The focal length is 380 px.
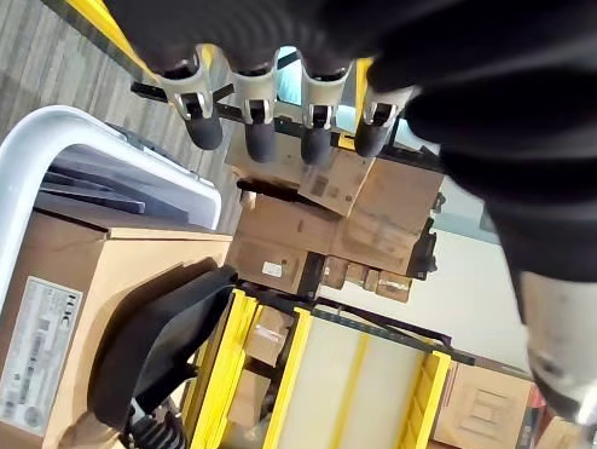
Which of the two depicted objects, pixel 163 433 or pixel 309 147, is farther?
pixel 163 433

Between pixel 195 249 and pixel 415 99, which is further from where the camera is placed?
pixel 195 249

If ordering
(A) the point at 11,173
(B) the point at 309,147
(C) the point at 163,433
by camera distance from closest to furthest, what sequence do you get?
(B) the point at 309,147 < (A) the point at 11,173 < (C) the point at 163,433

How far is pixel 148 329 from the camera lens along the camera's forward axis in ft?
1.170

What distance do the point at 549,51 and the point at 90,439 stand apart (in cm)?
45.4

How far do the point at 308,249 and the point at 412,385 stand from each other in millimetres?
942

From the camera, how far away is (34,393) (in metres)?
0.302

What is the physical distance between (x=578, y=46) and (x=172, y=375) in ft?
1.995

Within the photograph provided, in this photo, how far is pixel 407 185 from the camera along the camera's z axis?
140.7cm

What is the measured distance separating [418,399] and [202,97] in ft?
6.707

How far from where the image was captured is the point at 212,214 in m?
0.614

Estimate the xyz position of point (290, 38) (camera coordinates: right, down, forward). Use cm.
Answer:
(-0.2, -4.7, 9.8)

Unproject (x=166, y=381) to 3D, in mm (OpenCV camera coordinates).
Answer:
(-193, 229, 546)

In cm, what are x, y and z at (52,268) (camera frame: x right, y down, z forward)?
(-19.8, 3.5, 30.4)

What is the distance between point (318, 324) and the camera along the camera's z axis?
78.75 inches

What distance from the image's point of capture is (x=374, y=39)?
0.082 m

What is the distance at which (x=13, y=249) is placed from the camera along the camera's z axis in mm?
288

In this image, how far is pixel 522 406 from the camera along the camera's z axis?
176.3 cm

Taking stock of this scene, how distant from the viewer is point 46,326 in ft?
0.994

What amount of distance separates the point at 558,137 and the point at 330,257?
1688 mm

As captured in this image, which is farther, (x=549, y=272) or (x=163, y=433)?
(x=163, y=433)

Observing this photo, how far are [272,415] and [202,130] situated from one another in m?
1.748

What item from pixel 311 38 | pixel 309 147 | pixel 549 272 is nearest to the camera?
pixel 311 38
